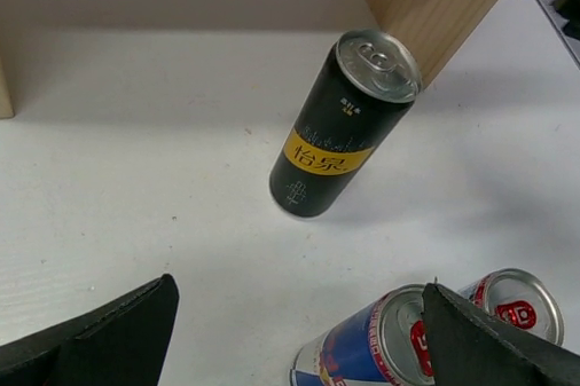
**Question:** For my lab report, what is the width of the can at <367, 86>?
**Answer:** About 54 millimetres across.

**Question:** how far away is the can at <367, 86> from the camera in this shot
**Answer:** Somewhere near 245 millimetres.

